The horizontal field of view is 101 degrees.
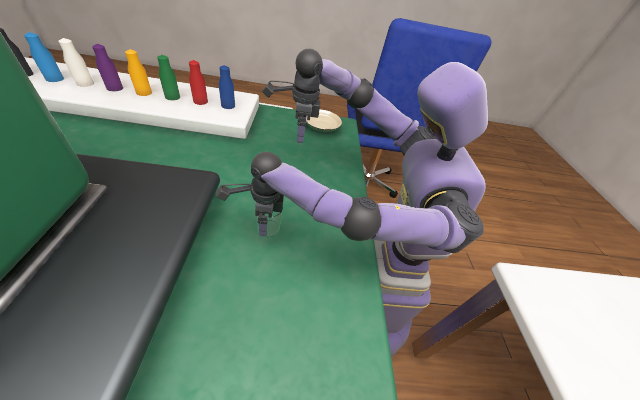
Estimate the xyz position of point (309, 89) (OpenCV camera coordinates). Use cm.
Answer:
(-2.5, -26.5, 63.1)

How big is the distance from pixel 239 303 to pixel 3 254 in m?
0.399

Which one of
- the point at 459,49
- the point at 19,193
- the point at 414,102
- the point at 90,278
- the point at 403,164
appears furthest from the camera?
the point at 414,102

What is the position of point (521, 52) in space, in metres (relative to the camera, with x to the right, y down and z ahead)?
(2.218, -1.623, 2.898)

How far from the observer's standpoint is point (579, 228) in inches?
87.42

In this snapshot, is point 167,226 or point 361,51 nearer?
point 167,226

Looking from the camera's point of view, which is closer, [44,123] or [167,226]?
[44,123]

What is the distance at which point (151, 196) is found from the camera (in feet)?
2.136

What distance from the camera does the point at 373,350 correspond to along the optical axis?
578 millimetres

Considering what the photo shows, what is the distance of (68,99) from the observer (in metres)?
0.945

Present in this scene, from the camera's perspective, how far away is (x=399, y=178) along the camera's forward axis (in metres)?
2.314

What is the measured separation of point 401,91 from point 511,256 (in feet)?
4.731

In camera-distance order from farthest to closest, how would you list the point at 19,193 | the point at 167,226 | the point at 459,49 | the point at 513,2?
1. the point at 513,2
2. the point at 459,49
3. the point at 167,226
4. the point at 19,193

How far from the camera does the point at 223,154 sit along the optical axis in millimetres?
960

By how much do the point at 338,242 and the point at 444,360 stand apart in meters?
1.054

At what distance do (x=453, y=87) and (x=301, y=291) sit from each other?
0.541 metres

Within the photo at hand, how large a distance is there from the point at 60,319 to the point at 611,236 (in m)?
3.387

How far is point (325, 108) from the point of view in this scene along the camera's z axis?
301.2 cm

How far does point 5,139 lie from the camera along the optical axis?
40.4 cm

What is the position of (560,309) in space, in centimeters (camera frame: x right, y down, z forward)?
(68.4, 31.1, 74.9)

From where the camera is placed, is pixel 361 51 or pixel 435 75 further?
pixel 361 51

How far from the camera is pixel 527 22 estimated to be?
8.861ft

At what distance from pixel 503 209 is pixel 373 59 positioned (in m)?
2.064
